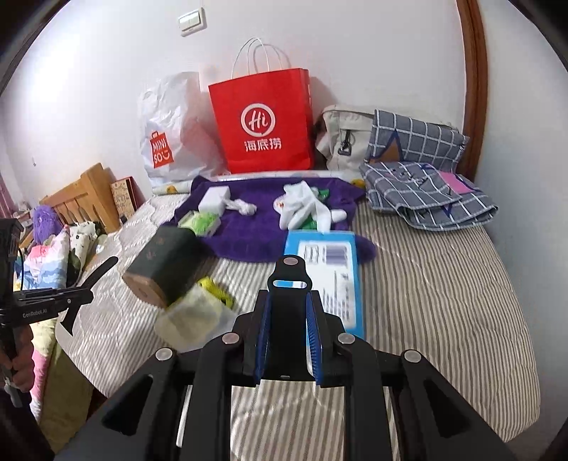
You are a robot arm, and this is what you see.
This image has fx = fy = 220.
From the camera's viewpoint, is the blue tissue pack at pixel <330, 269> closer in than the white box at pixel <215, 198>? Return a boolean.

true

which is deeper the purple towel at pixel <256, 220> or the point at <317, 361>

the purple towel at pixel <256, 220>

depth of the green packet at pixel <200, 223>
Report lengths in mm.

approximately 376 mm

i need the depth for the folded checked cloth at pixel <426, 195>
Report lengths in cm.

approximately 34.3 cm

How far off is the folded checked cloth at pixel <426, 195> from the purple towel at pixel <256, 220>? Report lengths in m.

approximately 0.330 m

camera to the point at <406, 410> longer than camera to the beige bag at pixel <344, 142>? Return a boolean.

false

